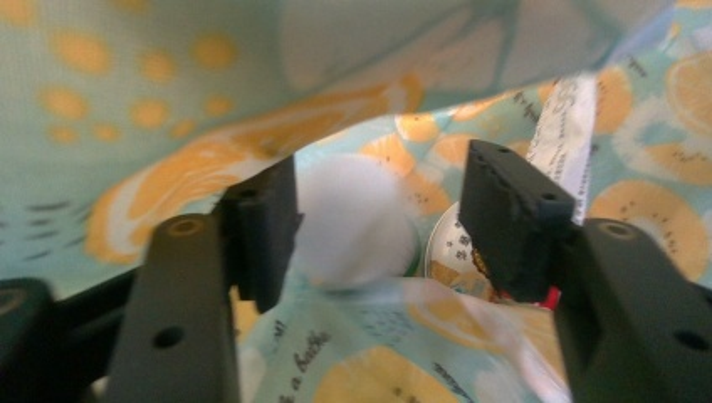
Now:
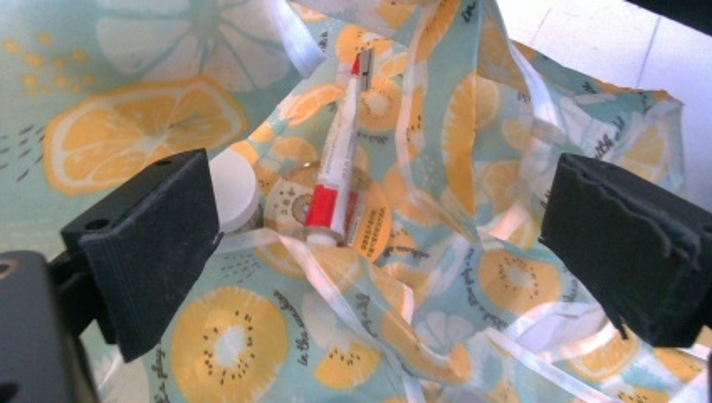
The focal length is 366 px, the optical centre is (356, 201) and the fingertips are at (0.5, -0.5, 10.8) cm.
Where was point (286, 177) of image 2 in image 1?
[459, 200]
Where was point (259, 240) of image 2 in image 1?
[416, 296]
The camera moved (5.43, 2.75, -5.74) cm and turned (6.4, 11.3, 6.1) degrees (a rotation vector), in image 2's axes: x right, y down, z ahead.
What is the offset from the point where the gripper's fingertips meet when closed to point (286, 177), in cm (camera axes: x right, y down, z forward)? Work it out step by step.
Match in image 1: (459, 200)
Lens distortion: small
Without the rotation = (459, 200) rotated by (-6.4, -11.3, -6.1) degrees = (386, 234)
Disparity in x = 386 - 286 = 100 px
Pixels from centre = 386 - 356 = 30 px
Depth = (focal length * move right - pixels from centre * move ahead) / disparity = (366 * 5.43 - 30 * (-5.74)) / 100 = (1987.38 - (-172.2)) / 100 = 2159.58 / 100 = 21.6 cm
Right of the camera = (x - centre x) * depth / focal length = (286 - 356) * 21.6 / 366 = -4.1 cm
Down from the camera = (y - centre y) * depth / focal length = (177 - 201) * 21.6 / 366 = -1.4 cm
Offset = (right, down, depth) - fingertips = (-4.1, -1.4, 21.6) - (0.5, -0.5, 10.8) = (-4.6, -0.9, 10.8) cm
Between the fingers? no
